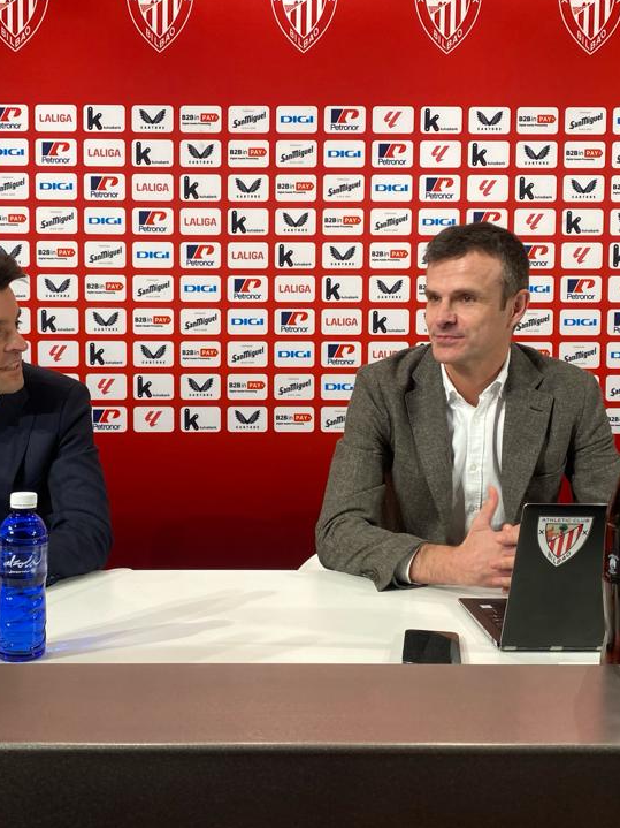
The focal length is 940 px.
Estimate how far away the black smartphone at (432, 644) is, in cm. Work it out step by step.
Edges: (402, 646), (461, 646)
Actual size across the line of sight ≈ 7.1 cm
Apparent size = 461 − 402 = 59 px
Depth = focal length × actual size / apparent size = 940 × 7.1 / 59 = 113.1 cm
